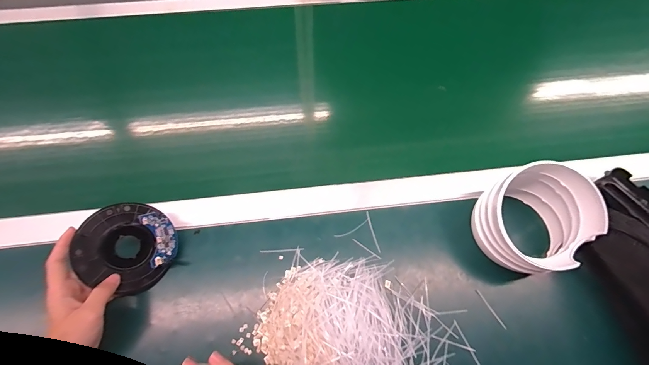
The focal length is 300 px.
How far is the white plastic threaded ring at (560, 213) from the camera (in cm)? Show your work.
Opposite edges: (470, 217), (608, 217)
Actual span ~ 16.5 cm
Span in pixels = 608 - 470 = 138 px
Depth = focal length * actual span / span in pixels = 300 * 16.5 / 138 = 35.9 cm
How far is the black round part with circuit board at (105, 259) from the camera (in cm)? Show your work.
Opposite edges: (69, 249), (178, 249)
Actual span ~ 12.9 cm
Span in pixels = 178 - 69 = 109 px
Depth = focal length * actual span / span in pixels = 300 * 12.9 / 109 = 35.5 cm
